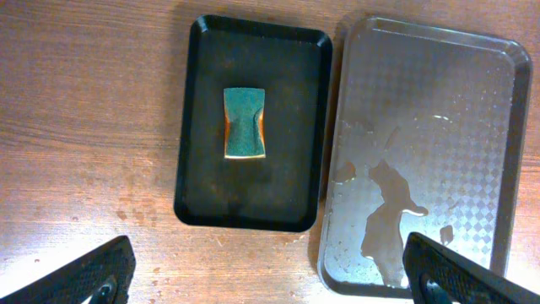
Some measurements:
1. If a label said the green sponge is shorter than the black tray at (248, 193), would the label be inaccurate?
no
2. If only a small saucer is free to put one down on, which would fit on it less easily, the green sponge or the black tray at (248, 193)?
the black tray
